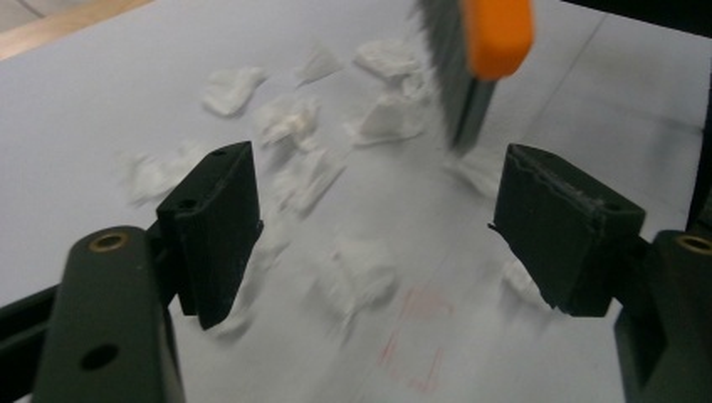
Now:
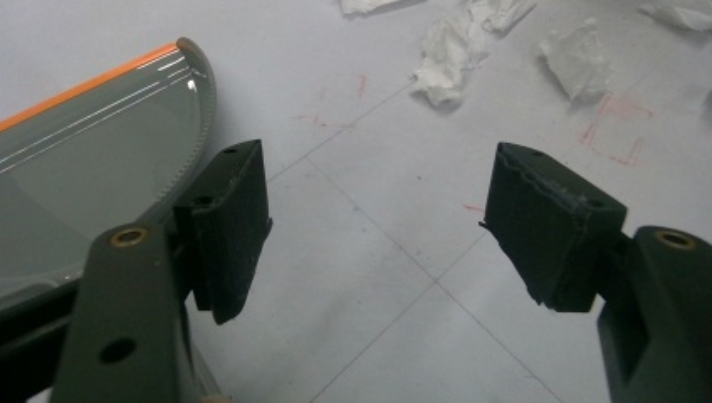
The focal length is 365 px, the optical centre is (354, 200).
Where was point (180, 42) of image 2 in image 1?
out of view
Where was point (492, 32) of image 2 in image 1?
[294, 213]
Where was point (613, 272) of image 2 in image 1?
on the gripper
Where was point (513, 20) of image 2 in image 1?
[317, 194]
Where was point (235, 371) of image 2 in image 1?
out of view
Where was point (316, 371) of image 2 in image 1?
out of view
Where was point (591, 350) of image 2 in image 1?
out of view
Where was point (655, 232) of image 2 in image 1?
on the gripper
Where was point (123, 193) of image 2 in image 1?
out of view
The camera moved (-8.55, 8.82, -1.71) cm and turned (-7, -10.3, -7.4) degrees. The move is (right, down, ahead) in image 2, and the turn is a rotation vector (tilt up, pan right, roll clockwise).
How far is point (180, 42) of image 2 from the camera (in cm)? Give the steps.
Match in image 1: out of view, so can't triangulate
Depth: about 22.7 cm
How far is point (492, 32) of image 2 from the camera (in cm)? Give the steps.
Match in image 1: (294, 213)
Lens distortion: small
Corrected for the turn = (294, 213) rotated by (7, 10.3, 7.4) degrees = (362, 165)
Shift in y = 165 - 32 = 133 px
Pixels from centre = 165 - 200 = -35 px
Depth = (focal length * move down - pixels from centre * move ahead) / shift = (365 * 8.82 - (-35) * (-1.71)) / 133 = (3219.3 - 59.85) / 133 = 3159.45 / 133 = 23.8 cm
